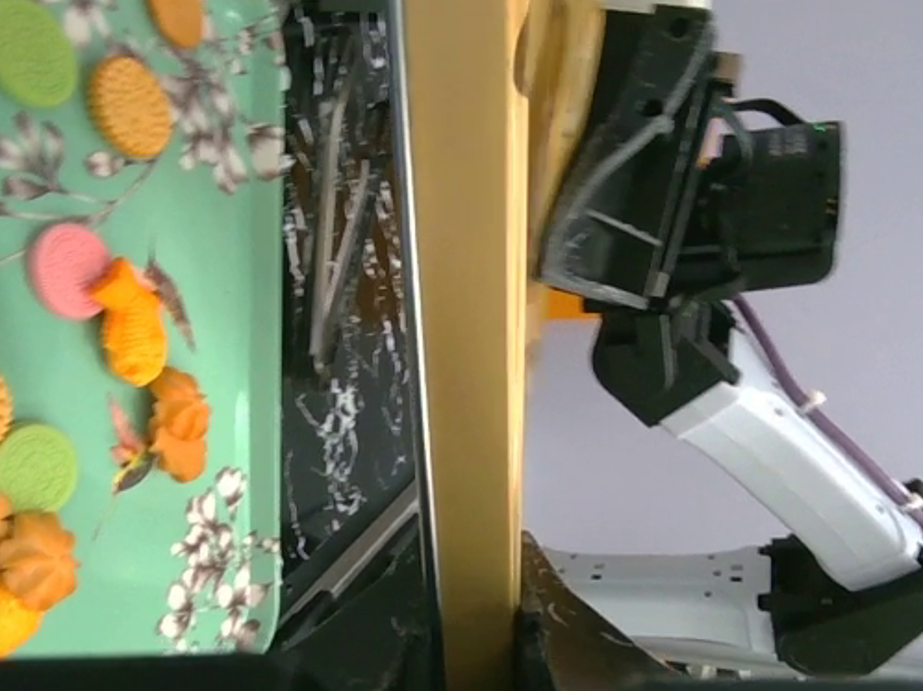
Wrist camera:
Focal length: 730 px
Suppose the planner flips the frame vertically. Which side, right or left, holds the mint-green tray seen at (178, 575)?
left
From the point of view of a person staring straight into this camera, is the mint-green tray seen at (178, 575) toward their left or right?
right
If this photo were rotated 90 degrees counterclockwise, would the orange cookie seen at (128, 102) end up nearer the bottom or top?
bottom
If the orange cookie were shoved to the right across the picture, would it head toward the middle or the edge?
the middle
